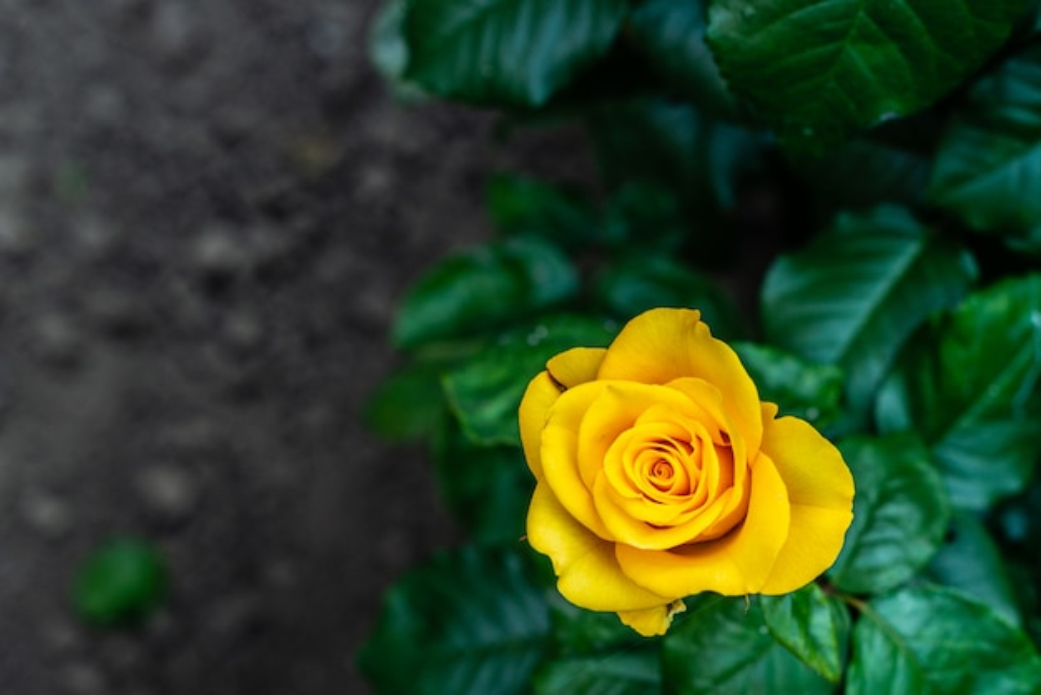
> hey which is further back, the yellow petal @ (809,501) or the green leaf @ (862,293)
The green leaf sits farther back.
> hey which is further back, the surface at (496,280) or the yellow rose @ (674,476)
The surface at (496,280) sits farther back.
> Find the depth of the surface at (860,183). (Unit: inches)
About 25.7 in.
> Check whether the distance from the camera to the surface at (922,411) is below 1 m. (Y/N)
Y
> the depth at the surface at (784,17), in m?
0.524 m.
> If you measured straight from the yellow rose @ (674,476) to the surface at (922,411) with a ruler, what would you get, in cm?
Roughly 18.1 cm.
